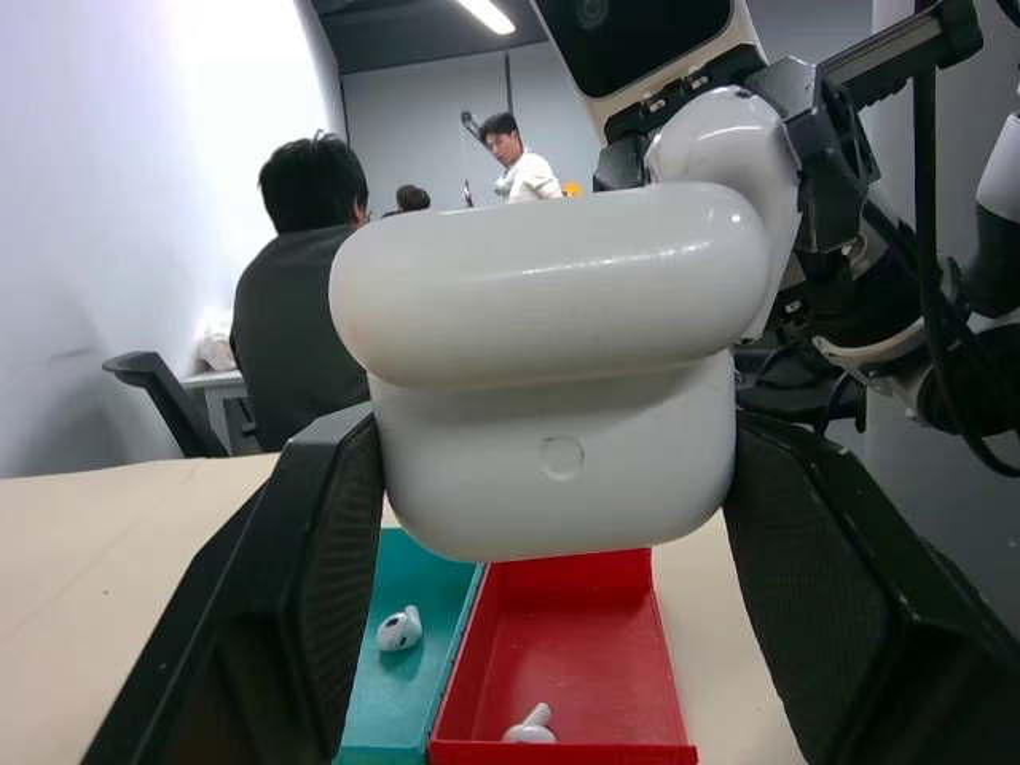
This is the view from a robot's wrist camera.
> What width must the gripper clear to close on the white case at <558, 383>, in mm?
50mm.
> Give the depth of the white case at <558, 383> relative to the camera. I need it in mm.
83mm.
